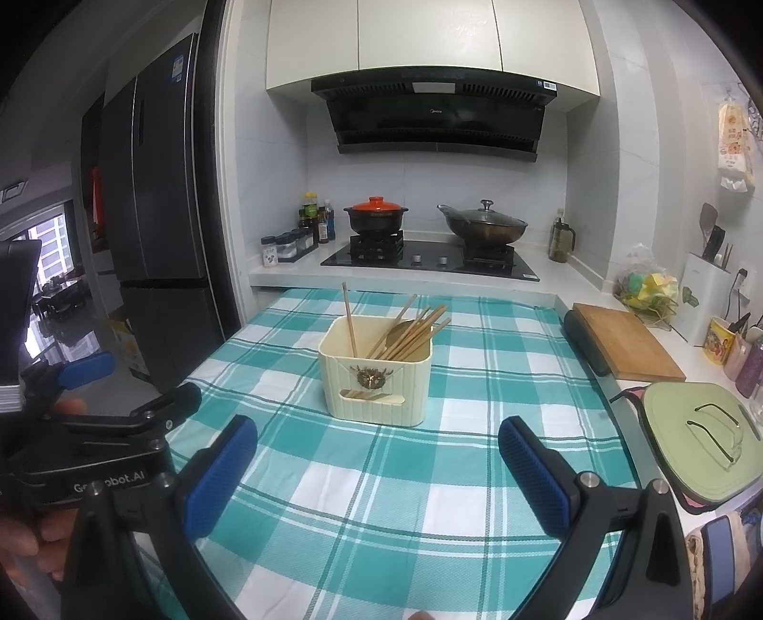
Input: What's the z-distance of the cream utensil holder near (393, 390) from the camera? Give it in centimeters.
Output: Roughly 40.6 centimeters.
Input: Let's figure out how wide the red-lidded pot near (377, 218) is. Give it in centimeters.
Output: Approximately 20.1 centimeters.
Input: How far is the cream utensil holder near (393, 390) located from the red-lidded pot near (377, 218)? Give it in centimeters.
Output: It comes to 79.0 centimeters.
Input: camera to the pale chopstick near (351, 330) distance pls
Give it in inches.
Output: 19.4 inches.
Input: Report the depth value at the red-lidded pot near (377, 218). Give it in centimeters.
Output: Maybe 102.2 centimeters.
